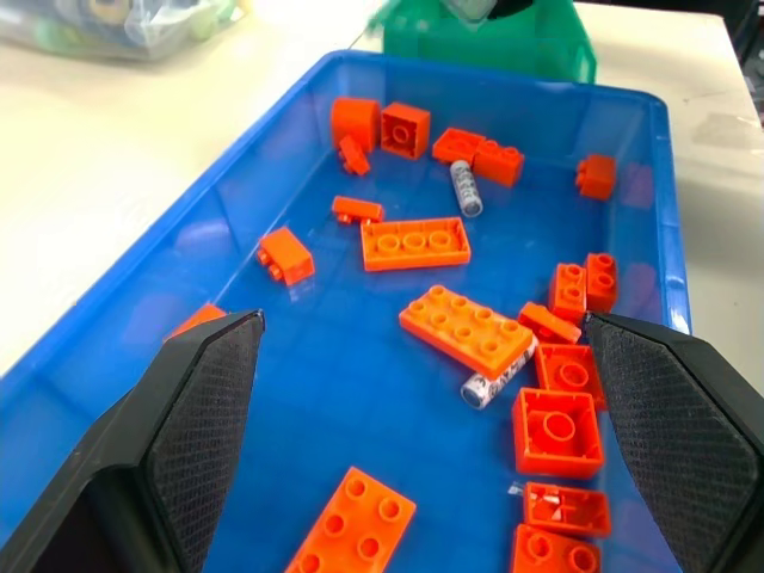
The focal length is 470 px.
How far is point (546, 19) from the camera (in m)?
0.367
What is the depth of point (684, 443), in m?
0.068
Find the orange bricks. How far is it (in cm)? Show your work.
Pixel: (417, 242)
Edge pixels: (363, 248), (467, 240)
Size in the image = √((467 - 363)² + (248 - 240)²) = 104 px
True size ≈ 5.7 cm
Distance = focal length · true size / size in the image = 470 · 5.7 / 104 = 25.8 cm
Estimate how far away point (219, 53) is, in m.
0.460
